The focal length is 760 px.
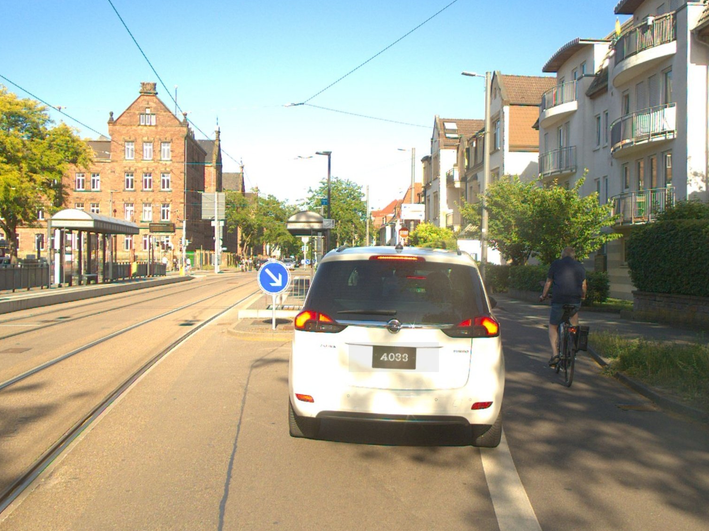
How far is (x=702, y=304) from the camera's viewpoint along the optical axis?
16.0m

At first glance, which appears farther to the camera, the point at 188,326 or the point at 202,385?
the point at 188,326

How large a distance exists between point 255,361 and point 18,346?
4.78 meters

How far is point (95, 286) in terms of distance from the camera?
33.5 m

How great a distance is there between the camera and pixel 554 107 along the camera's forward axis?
36.5 meters

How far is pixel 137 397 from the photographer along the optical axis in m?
8.45

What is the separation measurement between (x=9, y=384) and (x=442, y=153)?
59855 millimetres

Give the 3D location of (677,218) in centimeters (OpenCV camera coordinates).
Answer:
(815, -113, 1894)

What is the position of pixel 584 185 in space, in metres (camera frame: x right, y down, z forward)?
(10.53, -3.49, 34.37)

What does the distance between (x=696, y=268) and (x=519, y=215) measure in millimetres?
14200

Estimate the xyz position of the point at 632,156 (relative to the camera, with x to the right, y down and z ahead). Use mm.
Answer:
(10770, -4017, 29123)

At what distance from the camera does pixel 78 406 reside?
790cm

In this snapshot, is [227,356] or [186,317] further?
[186,317]

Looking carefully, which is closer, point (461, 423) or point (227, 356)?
point (461, 423)

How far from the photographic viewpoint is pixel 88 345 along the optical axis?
13.6m

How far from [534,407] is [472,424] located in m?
2.16

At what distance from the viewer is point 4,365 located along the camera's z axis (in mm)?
10844

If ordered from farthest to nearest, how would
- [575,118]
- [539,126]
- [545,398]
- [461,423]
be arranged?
[539,126] > [575,118] > [545,398] > [461,423]

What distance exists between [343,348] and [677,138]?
2307 centimetres

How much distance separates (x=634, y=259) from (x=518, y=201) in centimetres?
1442

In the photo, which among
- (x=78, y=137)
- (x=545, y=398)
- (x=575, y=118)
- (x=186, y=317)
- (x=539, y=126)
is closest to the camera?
(x=545, y=398)

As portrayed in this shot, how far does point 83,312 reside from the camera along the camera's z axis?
847 inches

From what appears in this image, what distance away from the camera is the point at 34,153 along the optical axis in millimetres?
56689
